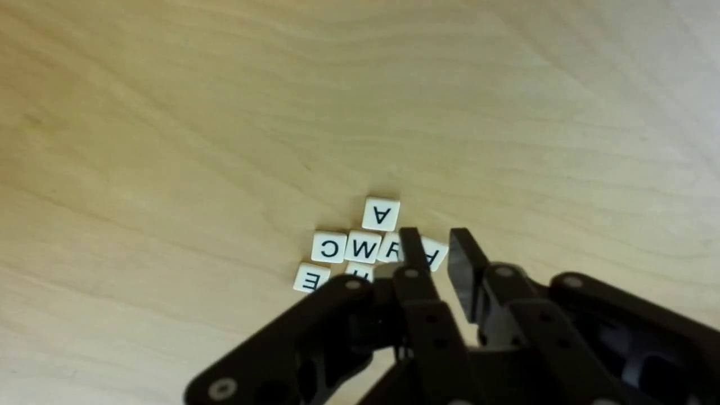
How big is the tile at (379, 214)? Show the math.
Actual size ≈ 1.9 cm
Opposite edges: (364, 212), (397, 217)
Size in pixels = sqrt((397 - 364)^2 + (217 - 212)^2) = 33 px
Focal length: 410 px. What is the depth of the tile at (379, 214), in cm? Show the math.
Distance from the camera = focal length * actual size / size in pixels = 410 * 1.9 / 33 = 23.6 cm
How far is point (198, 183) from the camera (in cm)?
21.7
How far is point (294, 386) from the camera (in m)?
0.09
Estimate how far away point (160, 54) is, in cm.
18.8
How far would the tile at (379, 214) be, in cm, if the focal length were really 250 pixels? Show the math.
Distance from the camera = focal length * actual size / size in pixels = 250 * 1.9 / 33 = 14.4 cm
